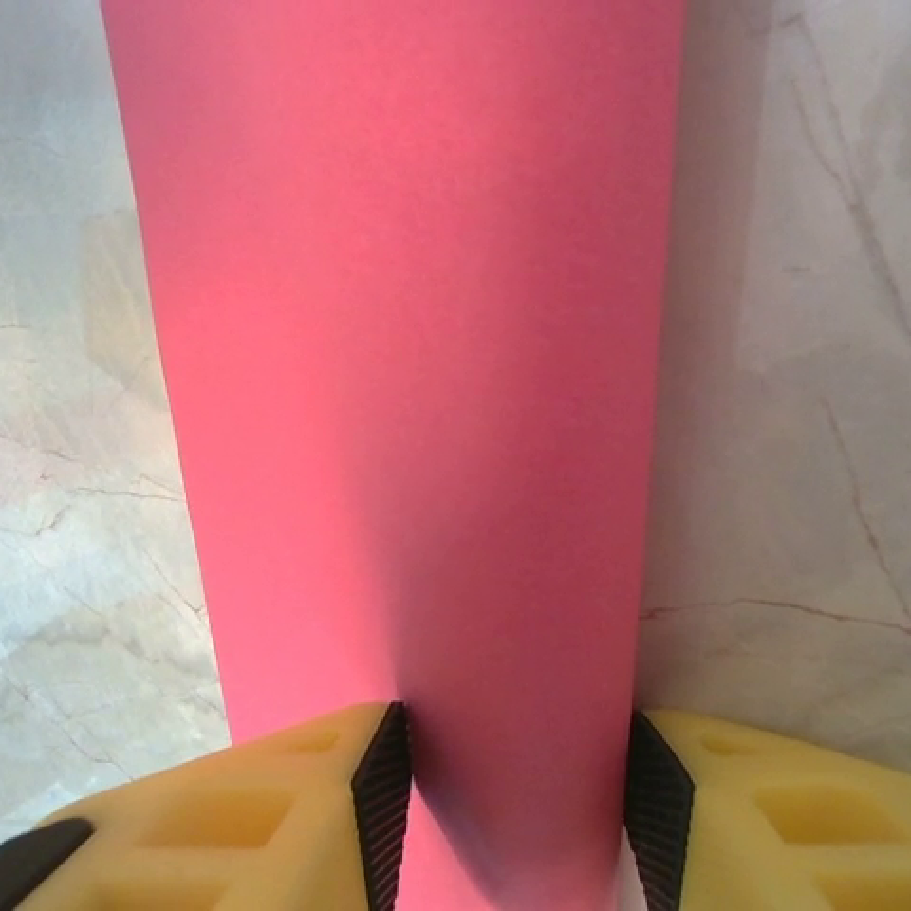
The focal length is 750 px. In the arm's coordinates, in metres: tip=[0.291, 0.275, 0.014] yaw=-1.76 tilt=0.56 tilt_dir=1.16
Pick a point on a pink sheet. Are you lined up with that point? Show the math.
Pink sheet: pixel (407, 342)
Where the gripper would land: (522, 739)
Error right in the image ≈ -0.013 m
Error up in the image ≈ 0.048 m
Image right, in the arm's axes = (cos(yaw), sin(yaw)) = (cos(-1.76), sin(-1.76)) = (-0.188, -0.982)
Image up, in the arm's axes = (-sin(yaw), cos(yaw)) = (0.982, -0.188)
Move = error right × image right + error up × image up = -0.013 × (-0.188, -0.982) + 0.048 × (0.982, -0.188) = (0.050, 0.004) m
Goal = tip + move = (0.291, 0.275) + (0.050, 0.004) = (0.341, 0.279) m
Length of the move = √(0.050² + 0.004²) = 0.050 m
Lined up (within 0.02 m)? 0.050 ≥ 0.02, so no
